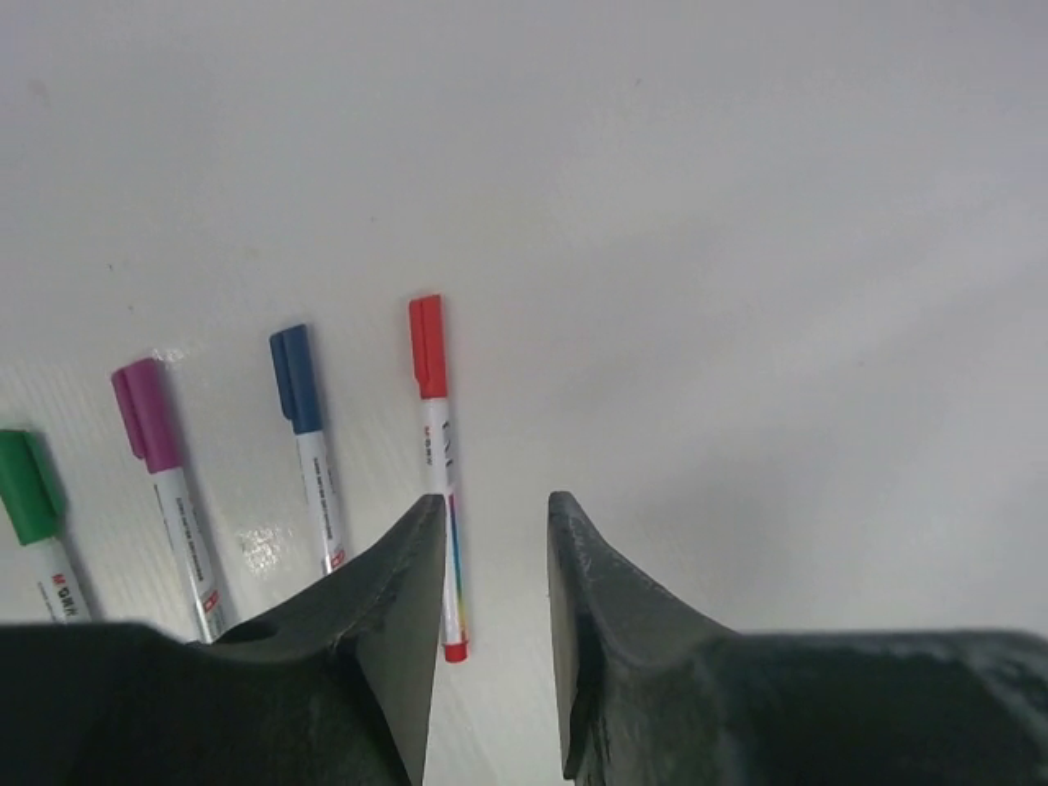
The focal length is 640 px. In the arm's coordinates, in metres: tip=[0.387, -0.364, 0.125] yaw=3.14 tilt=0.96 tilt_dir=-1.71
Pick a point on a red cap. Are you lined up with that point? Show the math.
Red cap: pixel (428, 318)
Going straight down, the gripper lands at: (459, 491)
Error right in the image ≈ -0.014 m
Error up in the image ≈ 0.067 m
Image right, in the arm's axes = (cos(yaw), sin(yaw)) = (cos(3.14), sin(3.14)) = (-1.000, 0.002)
Image up, in the arm's axes = (-sin(yaw), cos(yaw)) = (-0.002, -1.000)
Move = error right · image right + error up · image up = -0.014 · (-1.000, 0.002) + 0.067 · (-0.002, -1.000) = (0.014, -0.067) m
Target = tip + move = (0.387, -0.364) + (0.014, -0.067) = (0.401, -0.431) m
Length of the move = √(0.014² + (-0.067)²) = 0.068 m
Lined up (within 0.02 m)? 0.068 ≥ 0.02, so no
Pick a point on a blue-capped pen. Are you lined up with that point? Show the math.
Blue-capped pen: pixel (289, 344)
Going straight down, the gripper lands at: (459, 491)
Error right in the image ≈ -0.064 m
Error up in the image ≈ 0.055 m
Image right, in the arm's axes = (cos(yaw), sin(yaw)) = (cos(3.14), sin(3.14)) = (-1.000, 0.002)
Image up, in the arm's axes = (-sin(yaw), cos(yaw)) = (-0.002, -1.000)
Move = error right · image right + error up · image up = -0.064 · (-1.000, 0.002) + 0.055 · (-0.002, -1.000) = (0.064, -0.055) m
Target = tip + move = (0.387, -0.364) + (0.064, -0.055) = (0.451, -0.419) m
Length of the move = √(0.064² + (-0.055)²) = 0.084 m
Lined up (within 0.02 m)? 0.084 ≥ 0.02, so no
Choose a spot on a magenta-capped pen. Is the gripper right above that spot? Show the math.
Magenta-capped pen: pixel (148, 416)
Going straight down, the gripper lands at: (459, 491)
Error right in the image ≈ -0.111 m
Error up in the image ≈ 0.028 m
Image right, in the arm's axes = (cos(yaw), sin(yaw)) = (cos(3.14), sin(3.14)) = (-1.000, 0.002)
Image up, in the arm's axes = (-sin(yaw), cos(yaw)) = (-0.002, -1.000)
Move = error right · image right + error up · image up = -0.111 · (-1.000, 0.002) + 0.028 · (-0.002, -1.000) = (0.111, -0.028) m
Target = tip + move = (0.387, -0.364) + (0.111, -0.028) = (0.498, -0.392) m
Length of the move = √(0.111² + (-0.028)²) = 0.114 m
Lined up (within 0.02 m)? 0.114 ≥ 0.02, so no
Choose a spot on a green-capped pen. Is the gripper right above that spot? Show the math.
Green-capped pen: pixel (30, 495)
Going straight down, the gripper lands at: (459, 491)
Error right in the image ≈ -0.147 m
Error up in the image ≈ 0.001 m
Image right, in the arm's axes = (cos(yaw), sin(yaw)) = (cos(3.14), sin(3.14)) = (-1.000, 0.002)
Image up, in the arm's axes = (-sin(yaw), cos(yaw)) = (-0.002, -1.000)
Move = error right · image right + error up · image up = -0.147 · (-1.000, 0.002) + 0.001 · (-0.002, -1.000) = (0.147, -0.001) m
Target = tip + move = (0.387, -0.364) + (0.147, -0.001) = (0.534, -0.365) m
Length of the move = √(0.147² + (-0.001)²) = 0.147 m
Lined up (within 0.02 m)? 0.147 ≥ 0.02, so no
